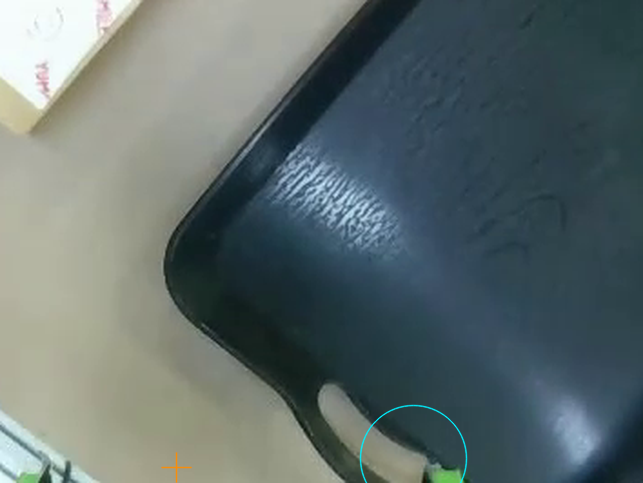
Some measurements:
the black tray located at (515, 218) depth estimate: 315 millimetres
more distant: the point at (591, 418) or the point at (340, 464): The point at (591, 418)
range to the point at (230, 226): 292 millimetres
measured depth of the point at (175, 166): 290 millimetres
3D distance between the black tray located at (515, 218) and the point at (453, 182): 37 millimetres
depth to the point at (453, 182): 307 millimetres
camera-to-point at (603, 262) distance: 327 millimetres
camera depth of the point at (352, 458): 290 millimetres
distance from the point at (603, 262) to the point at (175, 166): 222 millimetres
